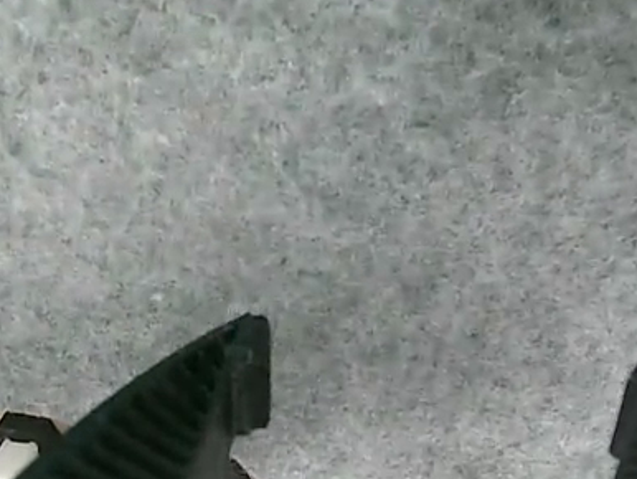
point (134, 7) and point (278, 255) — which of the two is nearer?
point (134, 7)

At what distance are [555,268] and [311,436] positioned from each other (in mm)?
88

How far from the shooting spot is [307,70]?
17.6cm

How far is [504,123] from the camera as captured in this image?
18.1 centimetres

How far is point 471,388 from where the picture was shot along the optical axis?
8.59 inches

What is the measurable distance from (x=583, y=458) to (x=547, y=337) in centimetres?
4.7

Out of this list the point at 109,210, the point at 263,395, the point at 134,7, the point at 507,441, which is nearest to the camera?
the point at 263,395

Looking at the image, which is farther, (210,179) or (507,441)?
(507,441)

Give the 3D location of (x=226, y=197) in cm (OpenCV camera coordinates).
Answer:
(-2.4, -1.1, 19.2)

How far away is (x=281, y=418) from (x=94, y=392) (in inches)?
2.17

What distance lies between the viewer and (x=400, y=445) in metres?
0.228

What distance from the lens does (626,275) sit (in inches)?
7.84

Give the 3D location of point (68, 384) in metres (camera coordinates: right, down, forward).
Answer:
(-0.073, 0.042, 0.219)

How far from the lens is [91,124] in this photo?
184 mm

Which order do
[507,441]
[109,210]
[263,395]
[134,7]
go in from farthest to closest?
[507,441], [109,210], [134,7], [263,395]

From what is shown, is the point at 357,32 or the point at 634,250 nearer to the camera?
the point at 357,32

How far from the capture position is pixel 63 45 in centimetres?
17.5

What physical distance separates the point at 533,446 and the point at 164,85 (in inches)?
5.94

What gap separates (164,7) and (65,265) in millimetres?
76

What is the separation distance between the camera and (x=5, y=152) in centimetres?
18.8

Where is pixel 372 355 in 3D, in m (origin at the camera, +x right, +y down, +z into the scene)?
(0.015, 0.033, 0.214)

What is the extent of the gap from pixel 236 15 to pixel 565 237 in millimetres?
101

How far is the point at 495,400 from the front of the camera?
0.220m
